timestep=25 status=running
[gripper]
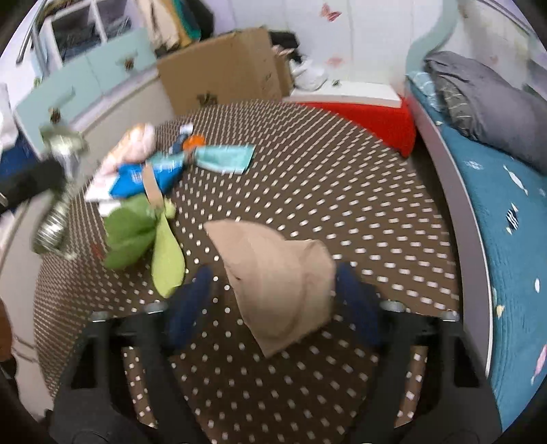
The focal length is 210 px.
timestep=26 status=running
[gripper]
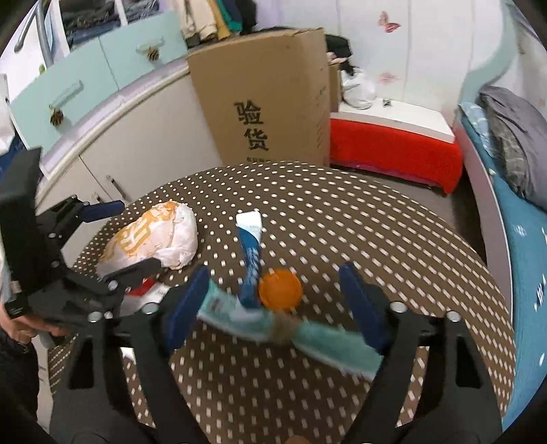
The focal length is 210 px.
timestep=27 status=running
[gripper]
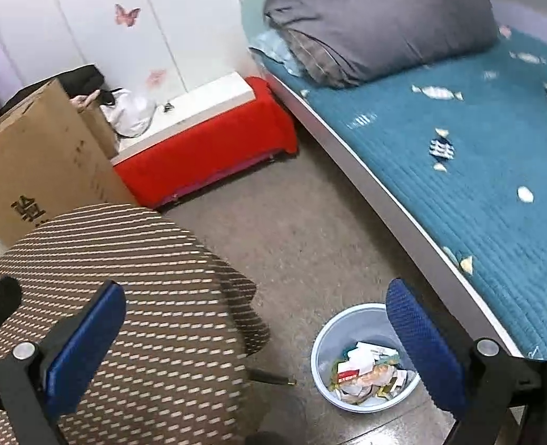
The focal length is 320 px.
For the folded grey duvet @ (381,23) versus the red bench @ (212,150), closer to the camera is the folded grey duvet.
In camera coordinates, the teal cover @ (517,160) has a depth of 59 cm.
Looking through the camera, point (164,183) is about 134 cm away.
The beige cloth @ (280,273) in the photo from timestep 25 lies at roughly 11 cm from the camera.
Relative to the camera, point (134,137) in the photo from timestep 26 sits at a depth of 54 cm.
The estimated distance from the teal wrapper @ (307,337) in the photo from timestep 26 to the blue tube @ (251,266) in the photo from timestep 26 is 7 cm.
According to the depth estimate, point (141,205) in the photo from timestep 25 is 18 cm from the camera.
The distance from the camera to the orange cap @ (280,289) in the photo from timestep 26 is 14 cm.
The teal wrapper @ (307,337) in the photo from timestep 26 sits 12 cm from the camera.
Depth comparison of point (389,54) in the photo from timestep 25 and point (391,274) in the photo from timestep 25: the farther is point (389,54) in the photo from timestep 25.
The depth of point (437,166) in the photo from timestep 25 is 69 cm.
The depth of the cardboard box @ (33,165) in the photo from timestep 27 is 76 cm.
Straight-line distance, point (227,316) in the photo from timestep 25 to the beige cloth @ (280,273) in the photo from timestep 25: 5 cm.
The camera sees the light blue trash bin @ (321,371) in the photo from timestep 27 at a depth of 67 cm.
